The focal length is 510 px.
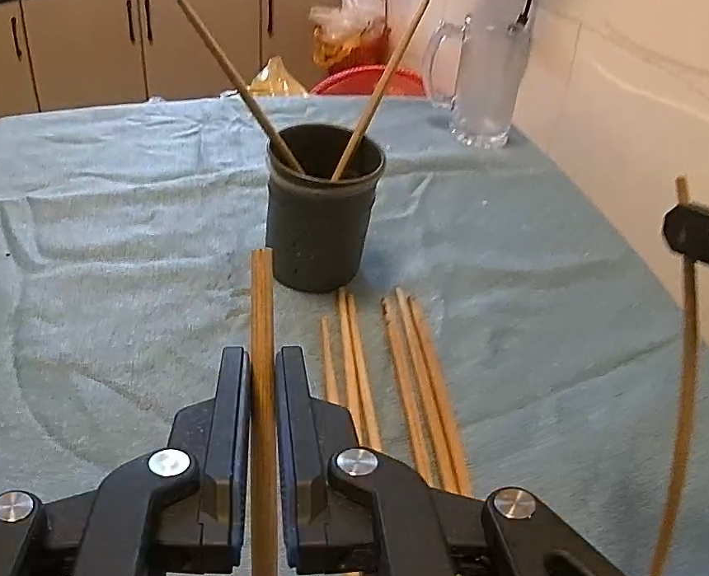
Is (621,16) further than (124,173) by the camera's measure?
Yes

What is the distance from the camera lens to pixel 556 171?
22.80 inches

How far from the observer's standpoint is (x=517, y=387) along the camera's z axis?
0.337 metres

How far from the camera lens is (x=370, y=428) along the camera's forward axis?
11.63 inches

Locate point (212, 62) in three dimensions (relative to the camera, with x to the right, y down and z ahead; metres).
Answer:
(-0.425, -0.697, 1.410)

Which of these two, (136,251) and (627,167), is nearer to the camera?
(136,251)

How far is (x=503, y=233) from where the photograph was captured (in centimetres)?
46.7

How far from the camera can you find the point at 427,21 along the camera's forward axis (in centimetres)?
107.7

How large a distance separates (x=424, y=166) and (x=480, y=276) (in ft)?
0.564

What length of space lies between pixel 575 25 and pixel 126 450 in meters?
0.765

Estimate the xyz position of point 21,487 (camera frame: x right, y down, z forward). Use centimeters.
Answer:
(-18.0, 12.0, 22.5)

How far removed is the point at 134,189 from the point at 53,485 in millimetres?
302

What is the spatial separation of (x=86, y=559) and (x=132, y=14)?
156.2 centimetres

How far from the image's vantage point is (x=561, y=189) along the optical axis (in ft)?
1.800

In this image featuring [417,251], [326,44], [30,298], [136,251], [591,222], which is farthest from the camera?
[326,44]

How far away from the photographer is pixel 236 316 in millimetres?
351

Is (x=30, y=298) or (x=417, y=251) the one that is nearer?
(x=30, y=298)

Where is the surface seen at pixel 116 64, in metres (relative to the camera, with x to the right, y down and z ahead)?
(-0.711, -0.679, 1.314)

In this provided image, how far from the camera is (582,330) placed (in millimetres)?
384

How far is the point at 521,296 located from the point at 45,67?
1518 mm

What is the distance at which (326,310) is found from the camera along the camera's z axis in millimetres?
369

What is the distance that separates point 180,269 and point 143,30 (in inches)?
49.46

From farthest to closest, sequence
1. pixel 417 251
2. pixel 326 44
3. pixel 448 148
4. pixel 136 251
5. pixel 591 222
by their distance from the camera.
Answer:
1. pixel 326 44
2. pixel 448 148
3. pixel 591 222
4. pixel 417 251
5. pixel 136 251
